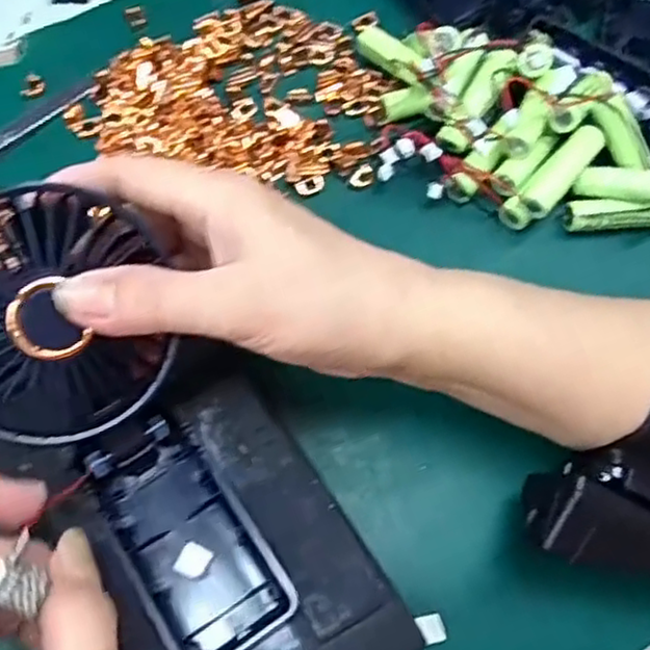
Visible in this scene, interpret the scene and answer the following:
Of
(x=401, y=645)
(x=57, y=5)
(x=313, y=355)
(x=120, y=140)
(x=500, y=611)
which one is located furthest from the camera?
(x=57, y=5)

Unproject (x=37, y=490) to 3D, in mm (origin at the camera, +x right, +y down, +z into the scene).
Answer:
(-94, 54, 229)

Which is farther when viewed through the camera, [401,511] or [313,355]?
[401,511]

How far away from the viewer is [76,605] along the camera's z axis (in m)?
0.212

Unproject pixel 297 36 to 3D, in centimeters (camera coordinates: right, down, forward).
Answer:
(-1.4, -15.3, 37.9)

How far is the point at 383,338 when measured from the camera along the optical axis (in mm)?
242

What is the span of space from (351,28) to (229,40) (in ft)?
0.214

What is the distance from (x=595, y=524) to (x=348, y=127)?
21.7 centimetres

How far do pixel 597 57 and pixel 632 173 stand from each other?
2.98 inches

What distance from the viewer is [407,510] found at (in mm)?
304

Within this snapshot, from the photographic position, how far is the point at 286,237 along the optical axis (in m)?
0.237

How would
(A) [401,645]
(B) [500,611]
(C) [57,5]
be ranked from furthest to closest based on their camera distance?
(C) [57,5] > (B) [500,611] > (A) [401,645]

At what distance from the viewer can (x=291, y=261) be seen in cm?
23.5

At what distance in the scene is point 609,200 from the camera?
33.9cm

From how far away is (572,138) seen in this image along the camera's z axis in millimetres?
343

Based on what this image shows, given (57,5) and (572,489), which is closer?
(572,489)

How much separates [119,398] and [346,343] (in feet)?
0.304

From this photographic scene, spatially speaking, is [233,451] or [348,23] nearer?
[233,451]

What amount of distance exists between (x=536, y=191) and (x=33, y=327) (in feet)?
0.744

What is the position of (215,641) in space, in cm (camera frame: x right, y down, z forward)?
(-3.9, 11.1, 25.1)

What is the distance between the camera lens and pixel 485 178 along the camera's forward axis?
0.342m

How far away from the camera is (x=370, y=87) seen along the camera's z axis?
0.367 m

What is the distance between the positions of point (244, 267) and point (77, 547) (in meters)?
0.104
